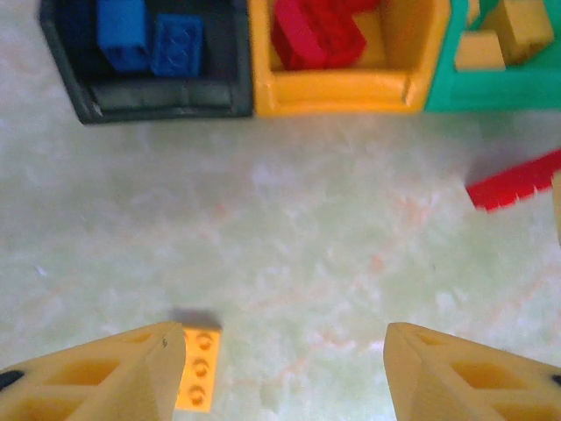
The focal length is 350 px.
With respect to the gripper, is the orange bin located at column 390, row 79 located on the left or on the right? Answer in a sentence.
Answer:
The answer is right.
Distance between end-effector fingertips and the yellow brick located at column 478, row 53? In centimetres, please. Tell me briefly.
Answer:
Estimated at 25.8 centimeters.
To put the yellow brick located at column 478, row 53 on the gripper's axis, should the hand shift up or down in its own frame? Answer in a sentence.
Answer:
It's up in the gripper's frame.
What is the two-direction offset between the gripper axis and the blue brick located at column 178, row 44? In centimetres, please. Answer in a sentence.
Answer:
It's 8.2 centimeters to the left and 5.6 centimeters up in the gripper's frame.
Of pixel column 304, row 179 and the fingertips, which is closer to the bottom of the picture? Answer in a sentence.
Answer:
The fingertips are closer to the bottom edge than pixel column 304, row 179.
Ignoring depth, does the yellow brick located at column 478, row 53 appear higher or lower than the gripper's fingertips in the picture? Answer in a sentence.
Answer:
The yellow brick located at column 478, row 53 is higher in the picture.
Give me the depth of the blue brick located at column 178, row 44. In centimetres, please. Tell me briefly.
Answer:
About 25.5 centimeters from the camera.
